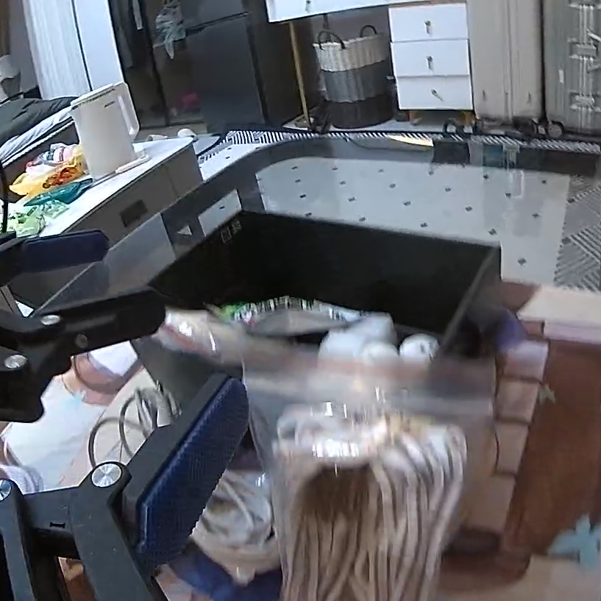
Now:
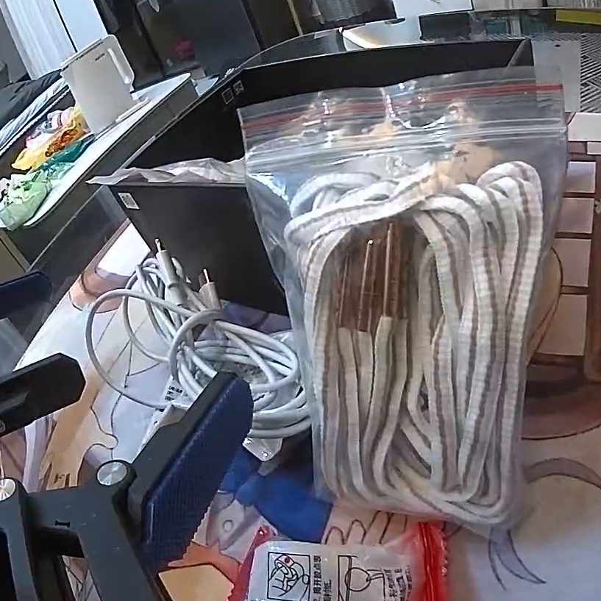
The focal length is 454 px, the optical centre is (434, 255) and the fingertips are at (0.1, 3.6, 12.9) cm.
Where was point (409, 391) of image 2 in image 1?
[356, 562]
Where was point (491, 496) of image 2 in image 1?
out of view
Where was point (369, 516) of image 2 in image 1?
out of view
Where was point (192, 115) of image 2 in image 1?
[189, 251]
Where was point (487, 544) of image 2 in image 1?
out of view
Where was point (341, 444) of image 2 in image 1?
[303, 587]
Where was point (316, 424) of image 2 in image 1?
[285, 570]
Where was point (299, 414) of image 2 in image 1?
[273, 555]
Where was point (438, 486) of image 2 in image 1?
out of view
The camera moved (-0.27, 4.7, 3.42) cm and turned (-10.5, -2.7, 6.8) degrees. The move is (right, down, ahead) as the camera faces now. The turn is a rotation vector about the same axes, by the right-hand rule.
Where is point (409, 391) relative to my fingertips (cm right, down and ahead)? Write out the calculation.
Match in image 1: (356, 562)
Lens distortion: too large to triangulate
Depth by eye: about 10.7 cm
Right of the camera = (x - centre x) * depth / focal length = (409 - 434) * 10.7 / 454 = -0.6 cm
Down from the camera = (y - centre y) * depth / focal length = (391 - 255) * 10.7 / 454 = 3.2 cm
From the fingertips = (right, down, depth) - fingertips = (-0.6, 3.2, 10.7) - (0.1, 3.6, 12.9) = (-0.7, -0.4, -2.2) cm
Between the fingers? yes
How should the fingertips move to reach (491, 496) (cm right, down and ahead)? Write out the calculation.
Match in image 1: out of view, so can't triangulate
Depth by eye: about 10.9 cm
Right of the camera: about 1.5 cm
Down from the camera: about 6.5 cm
From the fingertips = (right, down, depth) - fingertips = (1.5, 6.5, 10.9) - (0.1, 3.6, 12.9) = (1.4, 2.9, -2.0) cm
Between the fingers? no
